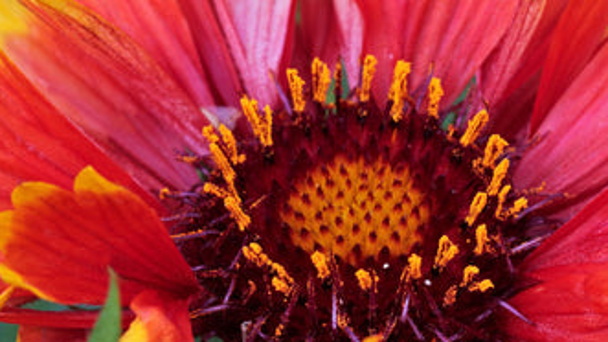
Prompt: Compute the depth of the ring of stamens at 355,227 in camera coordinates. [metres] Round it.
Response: 0.18m, roughly.

